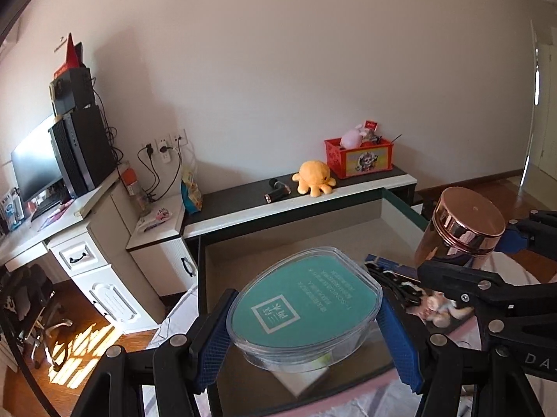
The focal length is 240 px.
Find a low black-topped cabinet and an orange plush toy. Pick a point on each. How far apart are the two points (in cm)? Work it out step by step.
Low black-topped cabinet: pixel (296, 199), depth ≈ 108.4 cm
Orange plush toy: pixel (312, 175), depth ≈ 108.6 cm
Difference across the image ≈ 13.4 cm
Depth difference = 108.6 − 108.4 = 0.2 cm
Straight-line distance = √(difference across the image² + depth difference²) = √(13.4² + 0.2²) = 13.4 cm
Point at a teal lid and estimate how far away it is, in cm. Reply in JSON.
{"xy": [304, 305], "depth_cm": 10.0}
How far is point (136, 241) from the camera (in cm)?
90.0
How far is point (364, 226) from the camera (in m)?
0.369
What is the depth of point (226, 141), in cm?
114.5
